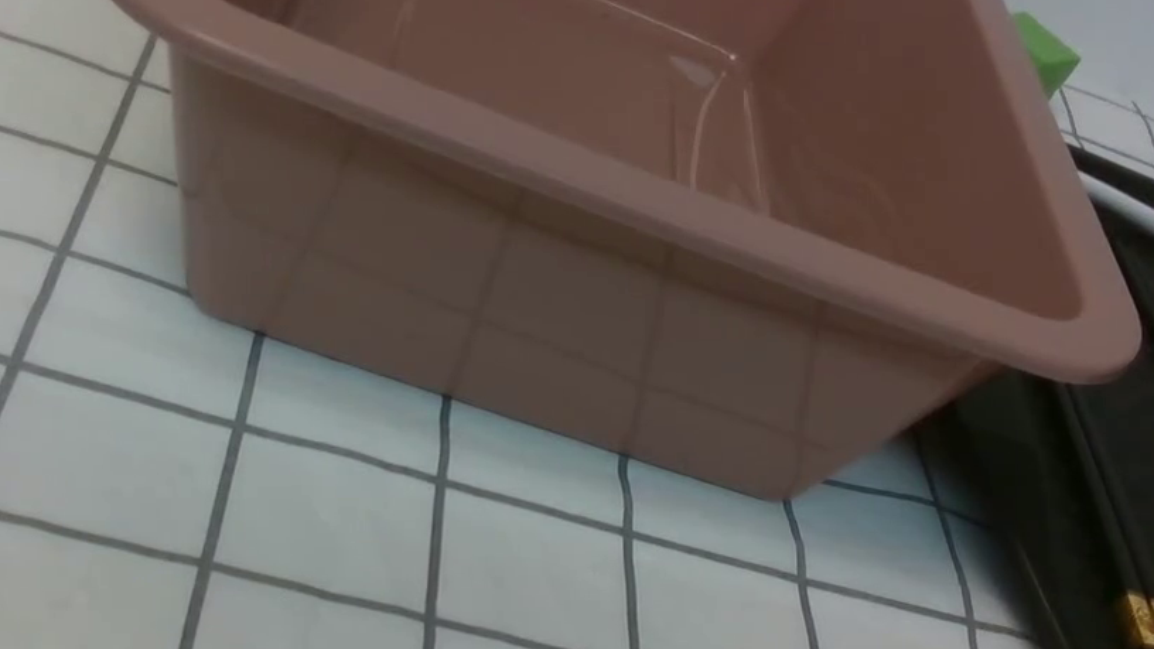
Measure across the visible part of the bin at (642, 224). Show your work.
Physical size ~ 20.9 cm
Opposite edges: (183, 226), (1099, 226)
Apparent size = 1099 - 183 = 916 px
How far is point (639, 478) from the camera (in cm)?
32.3
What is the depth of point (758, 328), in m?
0.277
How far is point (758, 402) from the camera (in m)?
0.299
